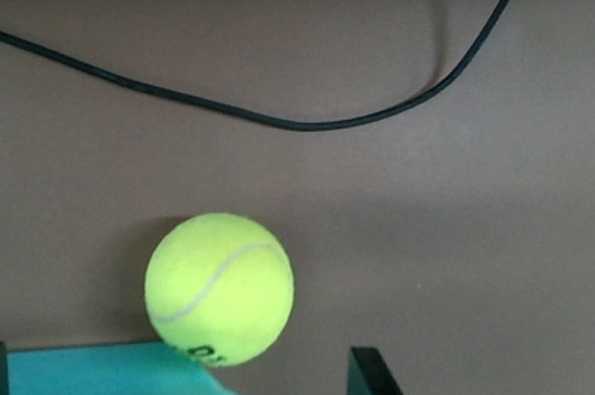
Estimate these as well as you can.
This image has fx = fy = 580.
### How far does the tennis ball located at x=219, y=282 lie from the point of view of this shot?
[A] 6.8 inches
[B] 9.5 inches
[B]

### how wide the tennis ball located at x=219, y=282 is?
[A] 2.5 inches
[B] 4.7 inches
[A]

